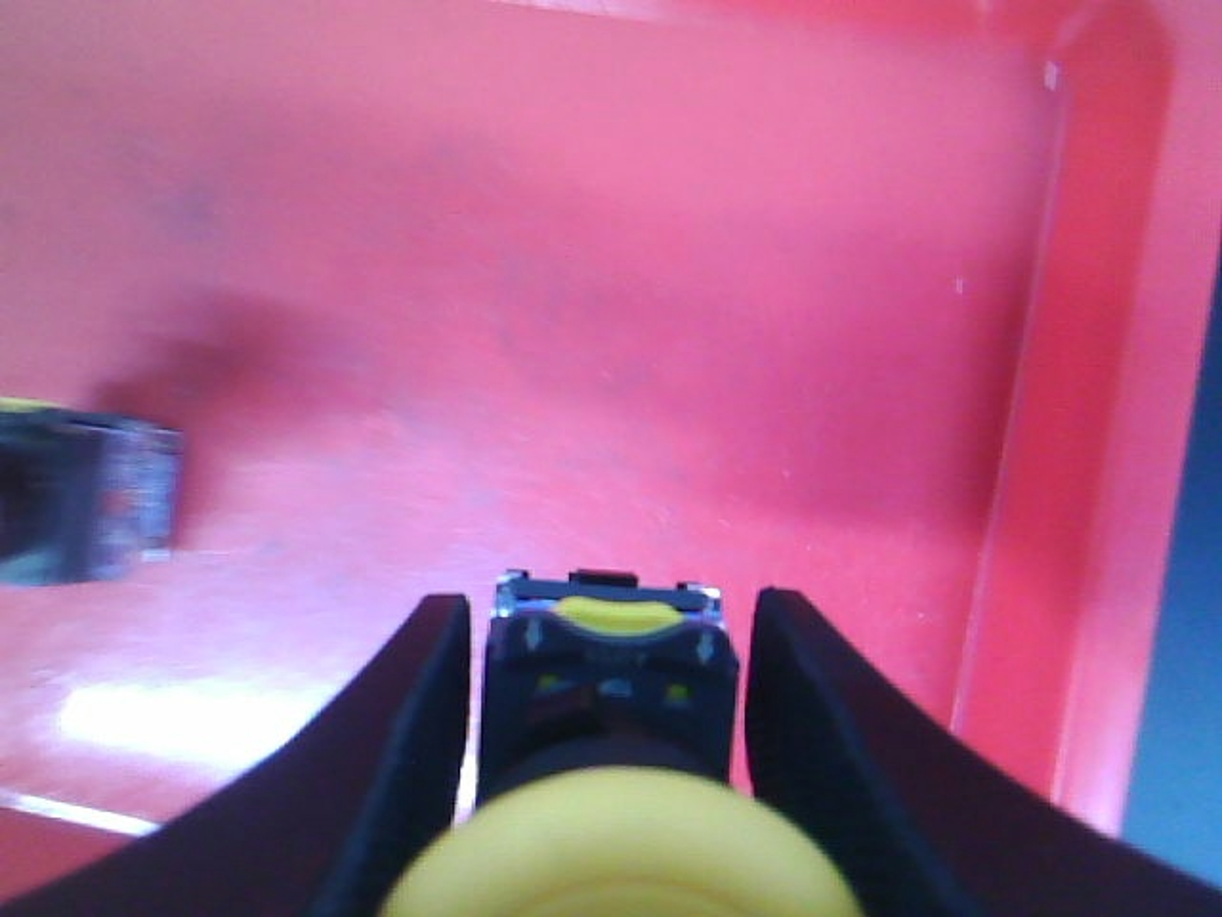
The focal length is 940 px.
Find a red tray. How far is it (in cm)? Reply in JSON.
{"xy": [816, 295], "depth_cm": 22.3}
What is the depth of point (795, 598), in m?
0.113
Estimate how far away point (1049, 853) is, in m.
0.066
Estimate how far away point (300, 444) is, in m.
0.231
